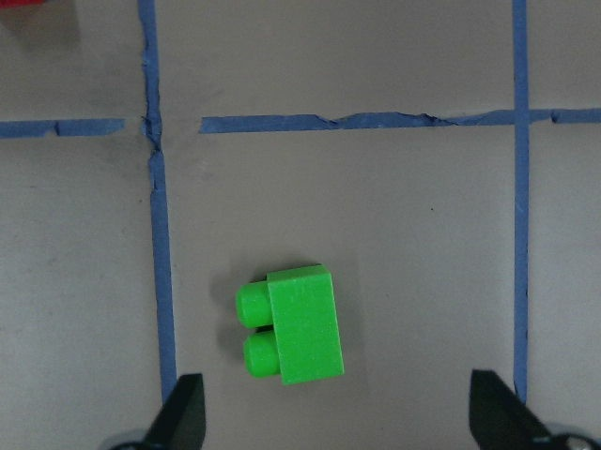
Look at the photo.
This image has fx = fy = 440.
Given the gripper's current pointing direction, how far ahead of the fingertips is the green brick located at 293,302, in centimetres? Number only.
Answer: 9.3
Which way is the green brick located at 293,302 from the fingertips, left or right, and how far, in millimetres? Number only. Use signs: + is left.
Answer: 17
